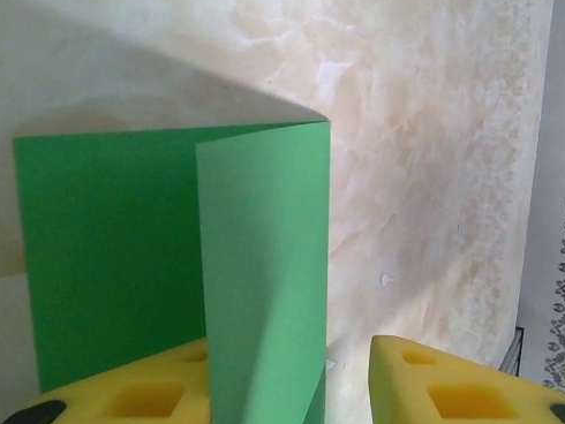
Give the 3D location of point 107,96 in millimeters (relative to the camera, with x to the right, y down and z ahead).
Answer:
(-33, -22, 87)

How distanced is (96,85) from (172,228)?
1.29 inches

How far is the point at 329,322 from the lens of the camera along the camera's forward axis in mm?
171

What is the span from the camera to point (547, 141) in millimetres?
585

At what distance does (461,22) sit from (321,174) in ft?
0.55

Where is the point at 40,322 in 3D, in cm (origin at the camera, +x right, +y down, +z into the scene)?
(-4.3, 1.9, 8.3)

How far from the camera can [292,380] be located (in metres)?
0.12

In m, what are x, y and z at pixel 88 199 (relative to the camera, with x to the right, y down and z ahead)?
(-0.036, -0.002, 0.085)

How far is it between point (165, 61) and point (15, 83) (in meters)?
0.03

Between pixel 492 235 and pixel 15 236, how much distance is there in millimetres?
391

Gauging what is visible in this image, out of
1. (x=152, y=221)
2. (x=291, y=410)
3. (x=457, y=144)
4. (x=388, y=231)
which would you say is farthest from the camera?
(x=457, y=144)

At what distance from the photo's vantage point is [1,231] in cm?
7.6

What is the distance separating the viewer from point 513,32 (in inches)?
14.01

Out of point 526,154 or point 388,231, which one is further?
point 526,154

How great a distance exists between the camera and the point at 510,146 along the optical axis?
40.4cm

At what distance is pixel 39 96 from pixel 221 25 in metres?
0.05

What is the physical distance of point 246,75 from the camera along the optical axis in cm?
11.6

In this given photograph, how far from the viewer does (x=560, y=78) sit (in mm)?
566

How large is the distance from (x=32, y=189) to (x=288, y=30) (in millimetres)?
81

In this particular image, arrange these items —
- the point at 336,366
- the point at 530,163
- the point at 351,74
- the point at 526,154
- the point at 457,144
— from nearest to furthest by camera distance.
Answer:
the point at 351,74
the point at 336,366
the point at 457,144
the point at 526,154
the point at 530,163

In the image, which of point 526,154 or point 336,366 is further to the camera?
point 526,154

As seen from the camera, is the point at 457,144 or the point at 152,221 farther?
the point at 457,144

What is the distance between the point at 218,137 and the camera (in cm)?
10.9
